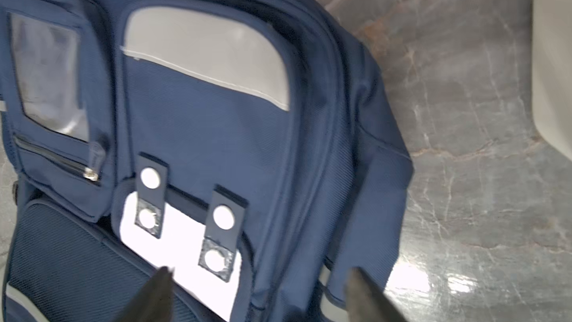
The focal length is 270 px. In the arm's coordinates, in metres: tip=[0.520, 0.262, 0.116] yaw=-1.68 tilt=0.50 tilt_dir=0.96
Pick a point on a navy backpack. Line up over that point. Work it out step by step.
Navy backpack: at (198, 129)
Spot straight below the gripper: (296, 214)
Error right in the image: about -0.058 m
Error up in the image: about 0.037 m
Image right, in the arm's axes = (cos(yaw), sin(yaw)) = (cos(-1.68), sin(-1.68)) = (-0.109, -0.994)
Image up, in the arm's axes = (-sin(yaw), cos(yaw)) = (0.994, -0.109)
Move = error right * image right + error up * image up = -0.058 * (-0.109, -0.994) + 0.037 * (0.994, -0.109) = (0.043, 0.054) m
New position = tip + move = (0.520, 0.262) + (0.043, 0.054) = (0.563, 0.316) m
Distance to move = sqrt(0.043^2 + 0.054^2) = 0.069 m
Lined up already (within 0.02 m)? 0.069 >= 0.02, so no
